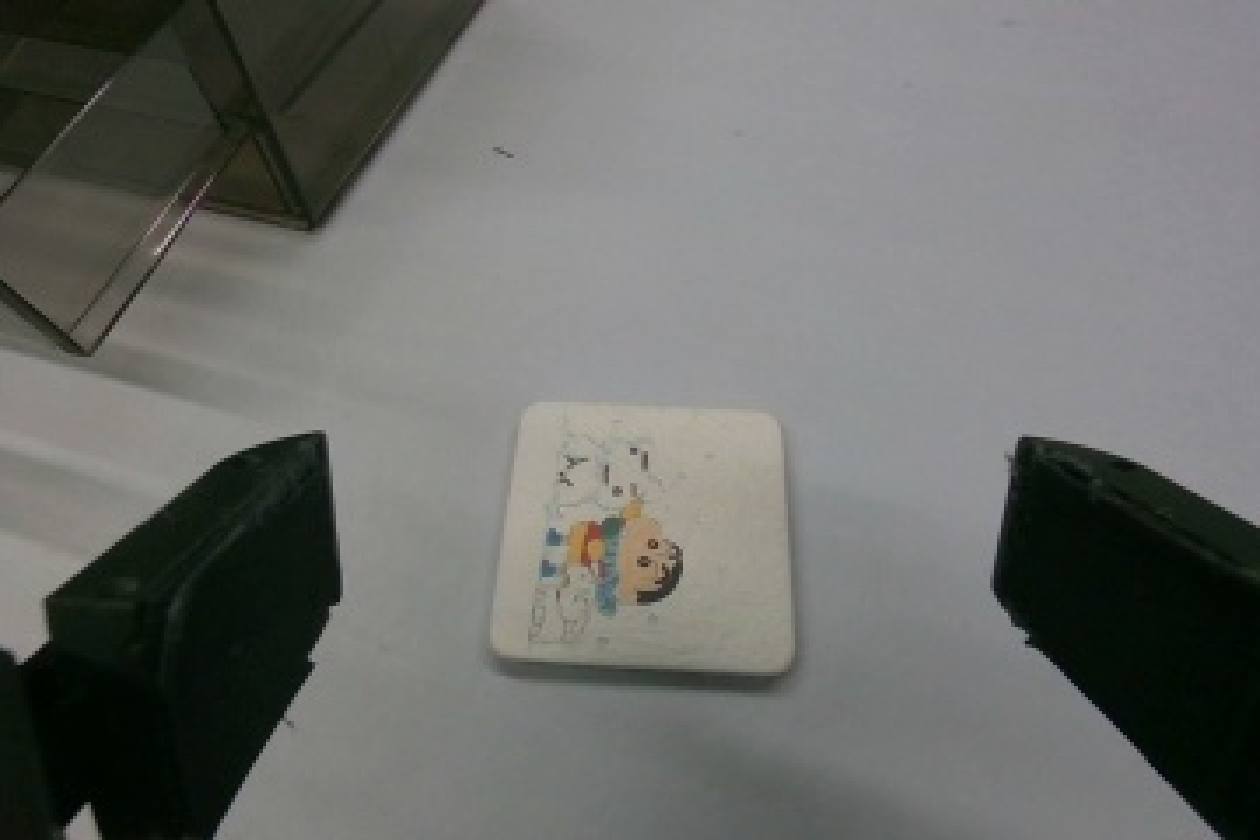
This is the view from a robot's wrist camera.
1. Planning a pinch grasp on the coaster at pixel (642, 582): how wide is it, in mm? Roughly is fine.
approximately 56 mm
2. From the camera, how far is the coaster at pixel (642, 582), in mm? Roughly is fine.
approximately 148 mm
